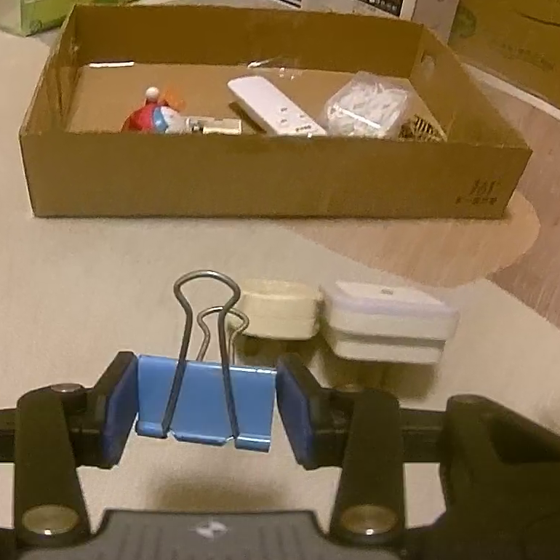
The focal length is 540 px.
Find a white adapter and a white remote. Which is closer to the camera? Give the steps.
White adapter: pixel (273, 310), depth: about 24.4 cm
White remote: pixel (273, 105), depth: about 41.0 cm
Depths: 24.4 < 41.0
Closer to the camera: white adapter
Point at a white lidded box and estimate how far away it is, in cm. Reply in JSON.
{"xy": [388, 320], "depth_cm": 22.7}
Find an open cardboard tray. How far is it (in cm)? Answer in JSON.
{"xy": [268, 178], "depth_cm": 32.0}
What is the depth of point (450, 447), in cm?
8.3
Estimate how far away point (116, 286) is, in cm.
29.7
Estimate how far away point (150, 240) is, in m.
0.324
